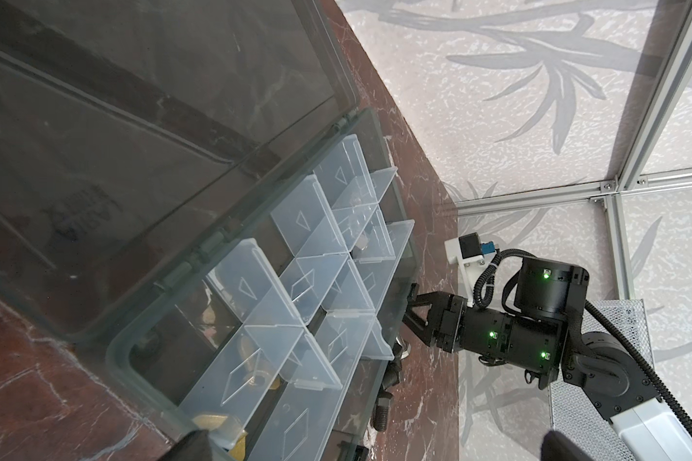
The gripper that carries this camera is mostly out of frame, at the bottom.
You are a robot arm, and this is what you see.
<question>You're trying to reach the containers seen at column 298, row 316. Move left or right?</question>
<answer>I'd say left.</answer>
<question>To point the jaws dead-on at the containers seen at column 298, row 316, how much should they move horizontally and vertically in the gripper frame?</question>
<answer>Go 0.047 meters left and 0.029 meters down.</answer>
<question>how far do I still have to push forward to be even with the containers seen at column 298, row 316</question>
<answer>0.104 meters ahead.</answer>
